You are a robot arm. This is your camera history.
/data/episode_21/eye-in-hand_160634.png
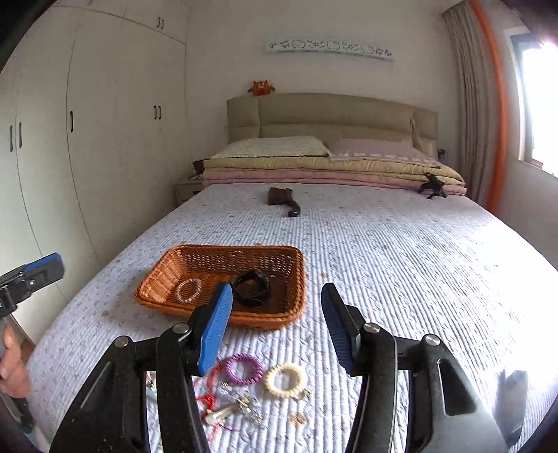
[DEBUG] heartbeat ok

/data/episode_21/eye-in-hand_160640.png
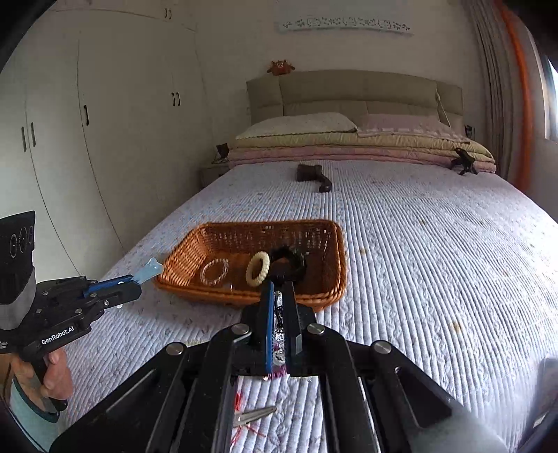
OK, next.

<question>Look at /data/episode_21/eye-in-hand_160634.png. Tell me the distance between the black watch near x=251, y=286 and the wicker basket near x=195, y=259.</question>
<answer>15.3 centimeters</answer>
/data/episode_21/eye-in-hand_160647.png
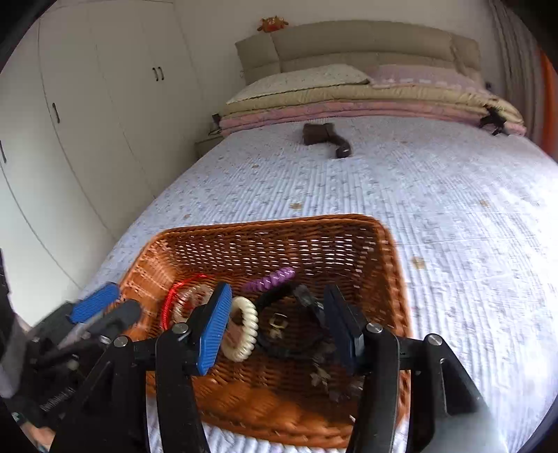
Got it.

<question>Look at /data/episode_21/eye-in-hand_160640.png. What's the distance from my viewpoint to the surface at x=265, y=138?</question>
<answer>113.1 centimeters</answer>
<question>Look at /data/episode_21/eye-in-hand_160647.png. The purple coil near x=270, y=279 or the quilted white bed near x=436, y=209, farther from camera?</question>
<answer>the quilted white bed</answer>
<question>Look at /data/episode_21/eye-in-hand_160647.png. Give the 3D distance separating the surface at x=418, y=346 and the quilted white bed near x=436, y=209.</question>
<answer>28.2 centimeters</answer>
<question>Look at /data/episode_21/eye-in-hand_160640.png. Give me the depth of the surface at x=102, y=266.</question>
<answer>90.5 centimeters</answer>
